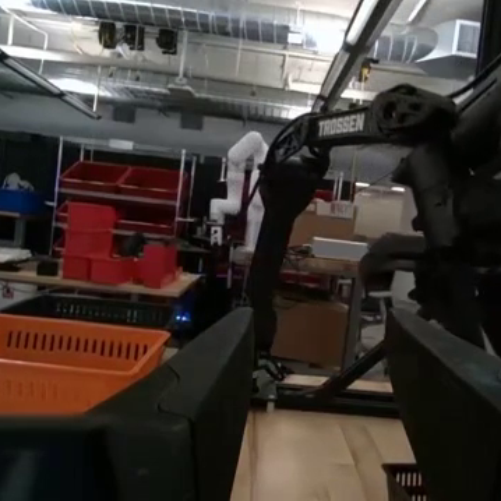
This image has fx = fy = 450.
1. Determine the displacement, expressed in the gripper frame, that brings the fingertips to the orange basket located at 6,363.
You'd move 0.214 m left, 0.130 m down and 0.181 m forward.
